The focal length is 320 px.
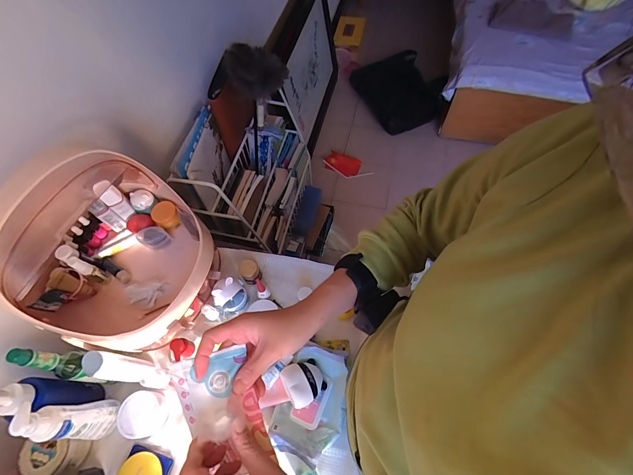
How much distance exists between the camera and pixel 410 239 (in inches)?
16.85

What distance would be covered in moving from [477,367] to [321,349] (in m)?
0.425

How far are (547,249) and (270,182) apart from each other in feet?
3.227

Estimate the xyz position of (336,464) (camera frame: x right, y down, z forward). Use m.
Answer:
(0.036, 0.409, 0.571)

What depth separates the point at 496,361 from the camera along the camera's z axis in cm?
22.9

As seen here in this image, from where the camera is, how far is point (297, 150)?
1.239 meters

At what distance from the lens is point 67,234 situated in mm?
595

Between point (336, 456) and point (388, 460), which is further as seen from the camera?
point (336, 456)

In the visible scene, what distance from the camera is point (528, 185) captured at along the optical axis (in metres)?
0.246

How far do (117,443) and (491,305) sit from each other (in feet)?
2.338

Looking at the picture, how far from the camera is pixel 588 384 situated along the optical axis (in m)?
0.177

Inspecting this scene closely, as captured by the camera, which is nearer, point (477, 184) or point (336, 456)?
point (477, 184)

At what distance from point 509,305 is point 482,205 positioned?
0.094m

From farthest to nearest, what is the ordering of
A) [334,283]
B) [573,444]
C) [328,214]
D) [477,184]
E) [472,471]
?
[328,214]
[334,283]
[477,184]
[472,471]
[573,444]

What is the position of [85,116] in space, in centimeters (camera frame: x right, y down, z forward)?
(-46.6, -24.3, 63.8)

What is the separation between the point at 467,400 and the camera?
0.236 m

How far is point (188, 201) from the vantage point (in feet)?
2.935

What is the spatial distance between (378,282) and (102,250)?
54.3cm

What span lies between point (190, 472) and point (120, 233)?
516 mm

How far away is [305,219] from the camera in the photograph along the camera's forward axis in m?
1.422

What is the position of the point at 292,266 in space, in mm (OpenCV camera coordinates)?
(-56, 67, 736)

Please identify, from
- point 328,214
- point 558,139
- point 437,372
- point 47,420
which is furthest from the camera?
point 328,214

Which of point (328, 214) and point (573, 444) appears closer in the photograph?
point (573, 444)
